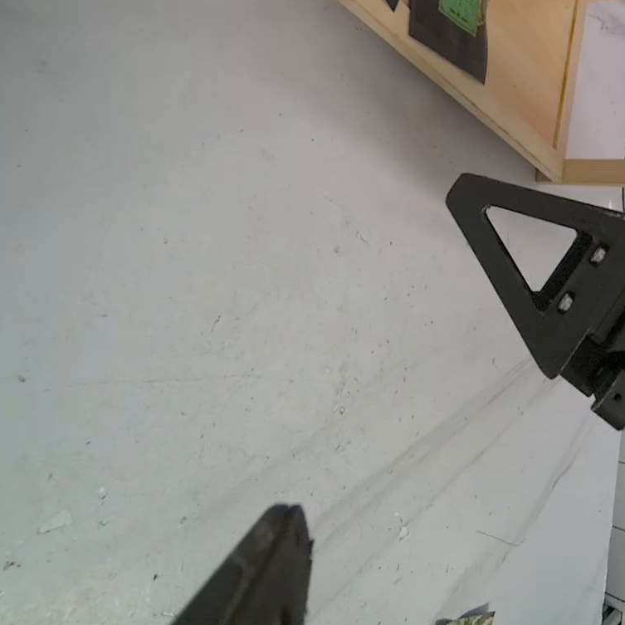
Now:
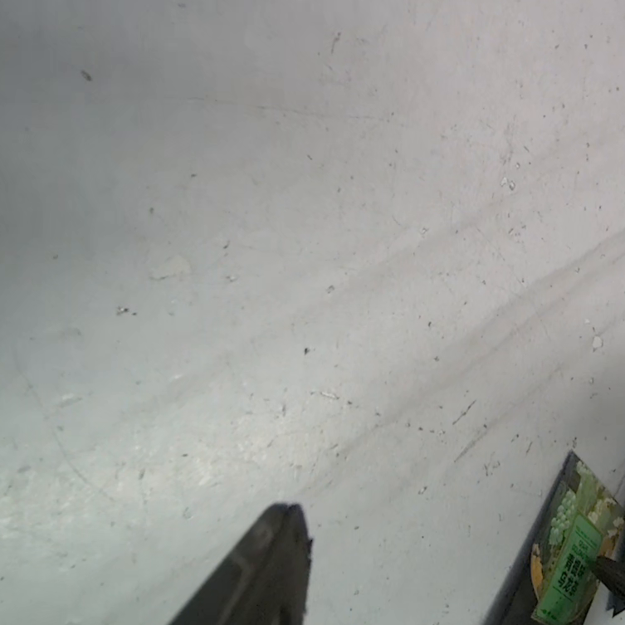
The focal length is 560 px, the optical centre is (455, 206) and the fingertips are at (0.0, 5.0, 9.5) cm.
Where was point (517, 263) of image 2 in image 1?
[341, 473]
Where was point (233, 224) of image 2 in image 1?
[113, 477]
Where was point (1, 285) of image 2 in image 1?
out of view
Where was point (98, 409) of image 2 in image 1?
out of view
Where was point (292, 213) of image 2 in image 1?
[162, 461]
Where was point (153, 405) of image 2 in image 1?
out of view
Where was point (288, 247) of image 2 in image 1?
[154, 490]
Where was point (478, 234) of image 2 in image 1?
[311, 454]
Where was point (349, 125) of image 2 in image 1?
[218, 384]
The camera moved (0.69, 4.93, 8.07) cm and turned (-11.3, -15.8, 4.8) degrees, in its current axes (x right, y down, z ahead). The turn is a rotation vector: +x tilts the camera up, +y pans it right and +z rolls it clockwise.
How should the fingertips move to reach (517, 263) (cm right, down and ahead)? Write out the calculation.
Same point in image 1: (341, 473)
Lens distortion: small, but non-square pixels can throw off triangulation
Depth by eye ≈ 23.8 cm
Right of the camera = (x - centre x) × depth / focal length = (517 - 455) × 23.8 / 560 = 2.6 cm
Down from the camera = (y - centre y) × depth / focal length = (263 - 206) × 23.8 / 560 = 2.4 cm
From the fingertips = (right, down, depth) - fingertips = (2.6, 2.4, 23.8) - (0.0, 5.0, 9.5) = (2.6, -2.6, 14.3) cm
Between the fingers? no
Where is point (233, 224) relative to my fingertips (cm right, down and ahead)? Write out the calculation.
Same point in image 1: (113, 477)
Lens distortion: small, but non-square pixels can throw off triangulation
Depth by eye ≈ 15.6 cm
Right of the camera = (x - centre x) × depth / focal length = (233 - 455) × 15.6 / 560 = -6.2 cm
Down from the camera = (y - centre y) × depth / focal length = (224 - 206) × 15.6 / 560 = 0.5 cm
From the fingertips = (right, down, depth) - fingertips = (-6.2, 0.5, 15.6) - (0.0, 5.0, 9.5) = (-6.2, -4.5, 6.1) cm
Between the fingers? no
